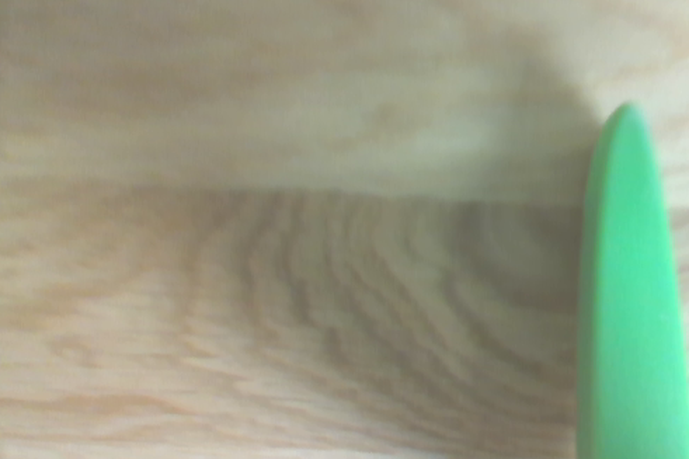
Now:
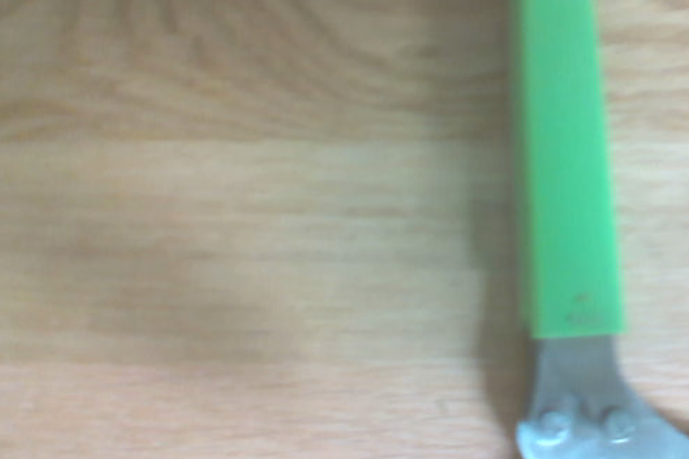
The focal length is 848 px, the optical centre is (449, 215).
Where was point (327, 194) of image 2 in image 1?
out of view
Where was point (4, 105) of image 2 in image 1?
[102, 399]
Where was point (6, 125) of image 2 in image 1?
[103, 422]
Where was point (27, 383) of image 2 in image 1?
out of view
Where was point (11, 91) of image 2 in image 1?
[111, 383]
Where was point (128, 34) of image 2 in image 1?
[251, 322]
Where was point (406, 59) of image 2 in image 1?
[568, 365]
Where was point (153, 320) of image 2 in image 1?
out of view
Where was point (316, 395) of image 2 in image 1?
out of view
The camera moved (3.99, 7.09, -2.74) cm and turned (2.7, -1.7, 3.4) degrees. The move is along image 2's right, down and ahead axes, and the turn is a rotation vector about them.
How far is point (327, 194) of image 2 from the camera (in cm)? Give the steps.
Match in image 1: out of view, so can't triangulate
Estimated depth ≈ 19.2 cm
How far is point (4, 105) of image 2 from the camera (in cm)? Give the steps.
Match in image 1: (102, 399)
Lens distortion: small
With the camera's turn undone = (102, 399) rotated by (-2.7, 1.7, -3.4) degrees = (140, 459)
Shift in y = 459 - 105 = 354 px
Pixels from centre = 459 - 215 = 244 px
Depth = (focal length * move down - pixels from centre * move ahead) / shift = (848 * 7.09 - 244 * (-2.74)) / 354 = (6012.32 - (-668.56)) / 354 = 6680.88 / 354 = 18.9 cm
